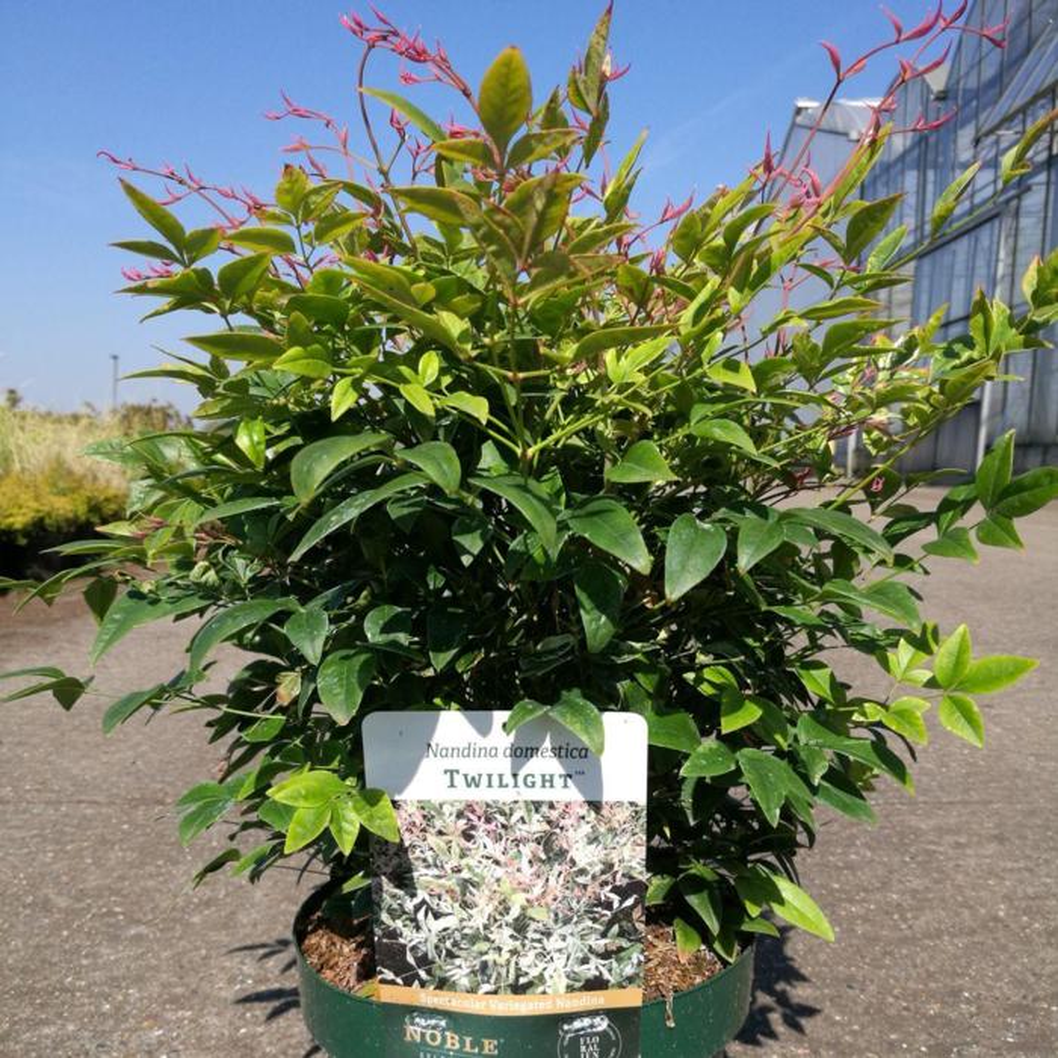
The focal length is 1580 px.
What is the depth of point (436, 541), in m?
0.739
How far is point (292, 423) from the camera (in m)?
0.722
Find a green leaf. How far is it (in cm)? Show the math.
Pixel: (354, 510)
Edges: (290, 553), (417, 472)
Apparent span = sqrt((417 - 290)^2 + (553 - 472)^2) = 151 px
Physical span: about 6.0 cm
Distance = focal length * physical span / apparent span = 1580 * 6.0 / 151 = 62.8 cm
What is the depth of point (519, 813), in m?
0.722
